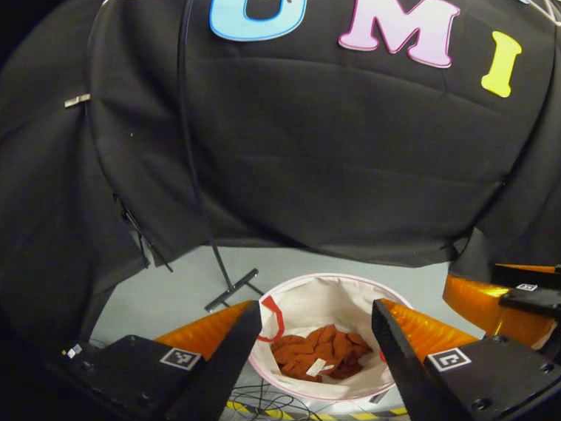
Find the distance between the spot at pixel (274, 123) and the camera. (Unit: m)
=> about 0.660 m
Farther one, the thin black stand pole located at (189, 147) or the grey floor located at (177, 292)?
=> the grey floor
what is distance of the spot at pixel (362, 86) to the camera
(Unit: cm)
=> about 54.0 cm
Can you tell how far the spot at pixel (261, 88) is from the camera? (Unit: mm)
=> about 585 mm
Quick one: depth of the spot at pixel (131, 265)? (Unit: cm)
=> about 110.4 cm
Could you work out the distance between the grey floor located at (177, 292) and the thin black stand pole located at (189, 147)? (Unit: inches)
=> about 34.7 in
